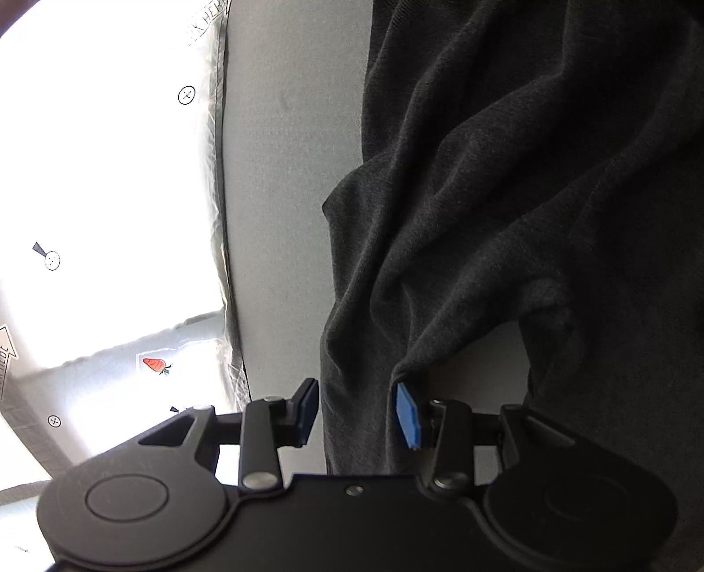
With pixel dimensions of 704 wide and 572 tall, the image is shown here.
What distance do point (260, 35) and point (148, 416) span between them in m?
0.525

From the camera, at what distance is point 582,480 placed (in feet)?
0.156

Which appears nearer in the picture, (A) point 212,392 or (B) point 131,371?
(B) point 131,371

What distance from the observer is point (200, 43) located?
253 millimetres

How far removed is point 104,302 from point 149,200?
128 mm

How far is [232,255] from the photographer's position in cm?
39.9

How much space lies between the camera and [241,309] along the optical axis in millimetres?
426

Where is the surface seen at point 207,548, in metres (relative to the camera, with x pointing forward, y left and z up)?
(0.037, 0.024, -0.038)

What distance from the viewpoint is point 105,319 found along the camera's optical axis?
300mm

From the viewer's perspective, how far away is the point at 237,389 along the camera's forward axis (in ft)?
1.680

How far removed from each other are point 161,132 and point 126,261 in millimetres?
147

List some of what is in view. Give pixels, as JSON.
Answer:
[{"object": "table", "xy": [282, 211]}]

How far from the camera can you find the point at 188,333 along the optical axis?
39.2 cm

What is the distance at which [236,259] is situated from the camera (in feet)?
1.297

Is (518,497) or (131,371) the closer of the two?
(518,497)

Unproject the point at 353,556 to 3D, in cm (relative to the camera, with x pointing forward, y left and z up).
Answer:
(3.9, 0.1, -3.8)

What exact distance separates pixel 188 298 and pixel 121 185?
0.167 meters

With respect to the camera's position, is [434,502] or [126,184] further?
[126,184]
